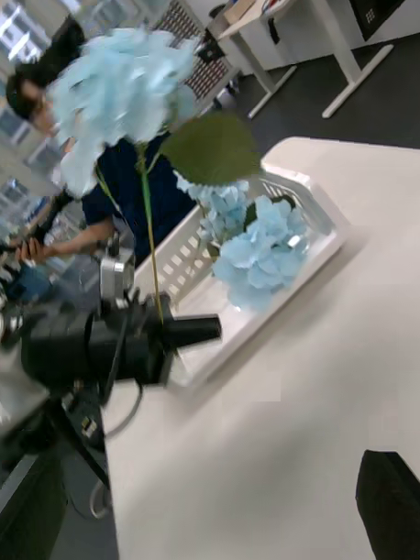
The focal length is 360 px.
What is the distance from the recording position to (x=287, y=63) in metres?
3.329

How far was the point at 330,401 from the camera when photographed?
0.415 metres

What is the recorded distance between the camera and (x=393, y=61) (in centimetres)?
222.7

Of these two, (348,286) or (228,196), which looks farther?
(228,196)

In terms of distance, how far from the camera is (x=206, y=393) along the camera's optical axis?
55.8 cm

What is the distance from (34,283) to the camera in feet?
13.133

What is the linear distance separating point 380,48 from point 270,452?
2.848 m

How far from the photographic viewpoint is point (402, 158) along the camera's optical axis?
1.895 feet

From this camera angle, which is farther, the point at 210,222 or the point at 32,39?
the point at 32,39

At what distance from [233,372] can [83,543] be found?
5.336 ft

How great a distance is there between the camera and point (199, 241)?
28.73 inches

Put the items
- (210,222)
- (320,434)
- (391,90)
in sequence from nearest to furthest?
(320,434)
(210,222)
(391,90)

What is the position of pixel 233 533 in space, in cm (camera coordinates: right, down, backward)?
(2.6, 28.5, -39.6)

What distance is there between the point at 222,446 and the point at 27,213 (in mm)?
4171

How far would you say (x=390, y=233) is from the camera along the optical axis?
1.657 ft

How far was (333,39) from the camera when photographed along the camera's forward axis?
222.3cm

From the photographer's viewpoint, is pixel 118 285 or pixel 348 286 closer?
pixel 118 285

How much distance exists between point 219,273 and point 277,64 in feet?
11.953

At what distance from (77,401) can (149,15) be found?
3727 millimetres

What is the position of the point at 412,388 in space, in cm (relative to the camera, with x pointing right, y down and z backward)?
(20.6, 11.0, -36.6)

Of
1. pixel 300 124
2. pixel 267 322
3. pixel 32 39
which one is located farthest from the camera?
pixel 32 39

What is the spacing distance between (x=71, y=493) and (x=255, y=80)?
13.073 feet

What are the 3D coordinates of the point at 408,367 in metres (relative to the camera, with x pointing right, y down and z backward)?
(0.209, 0.092, -0.381)
